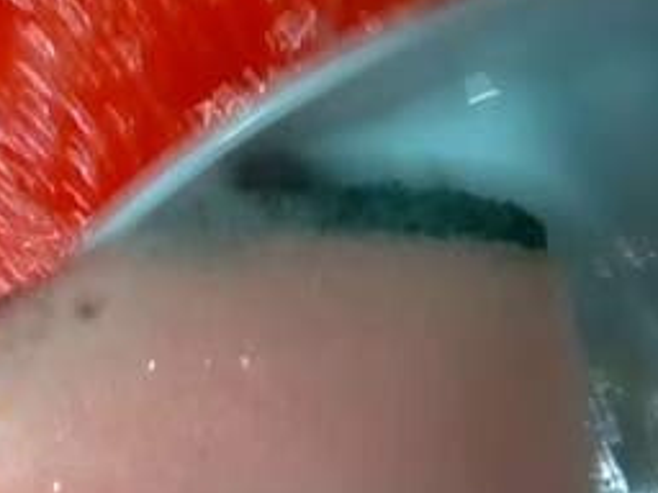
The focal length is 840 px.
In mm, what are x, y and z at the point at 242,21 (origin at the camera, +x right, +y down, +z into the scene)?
(-8, -21, 77)

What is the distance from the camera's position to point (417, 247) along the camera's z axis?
3.10 inches

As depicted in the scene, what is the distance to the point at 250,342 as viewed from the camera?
0.240 ft

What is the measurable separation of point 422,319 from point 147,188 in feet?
0.097

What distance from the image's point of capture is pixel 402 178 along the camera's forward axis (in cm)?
8.3

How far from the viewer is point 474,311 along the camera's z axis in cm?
7.9

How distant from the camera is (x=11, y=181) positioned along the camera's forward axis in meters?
0.086

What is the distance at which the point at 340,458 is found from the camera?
2.90 inches

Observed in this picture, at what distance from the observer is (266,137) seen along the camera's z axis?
0.081 metres

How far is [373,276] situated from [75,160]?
1.32 inches

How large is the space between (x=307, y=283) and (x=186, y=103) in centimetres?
2.2

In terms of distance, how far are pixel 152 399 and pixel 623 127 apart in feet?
0.164

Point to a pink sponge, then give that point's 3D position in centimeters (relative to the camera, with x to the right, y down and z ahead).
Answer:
[245,430], at (-0.7, 1.6, 7.3)

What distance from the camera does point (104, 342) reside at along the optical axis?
74 mm

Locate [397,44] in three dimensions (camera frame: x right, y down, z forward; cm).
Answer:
(0.6, -1.9, 7.7)
